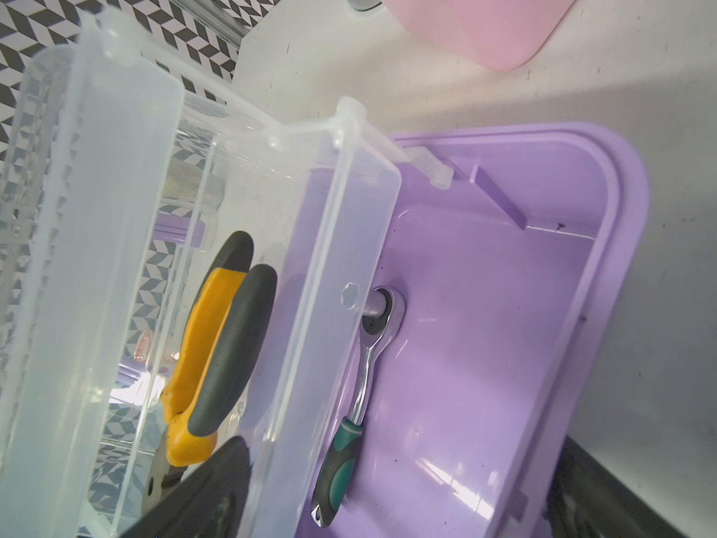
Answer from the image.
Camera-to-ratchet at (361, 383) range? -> 19.4 cm.
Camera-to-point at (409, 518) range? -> 16.3 cm.
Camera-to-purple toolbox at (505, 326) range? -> 15.1 cm.
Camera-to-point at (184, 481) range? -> 7.2 cm.
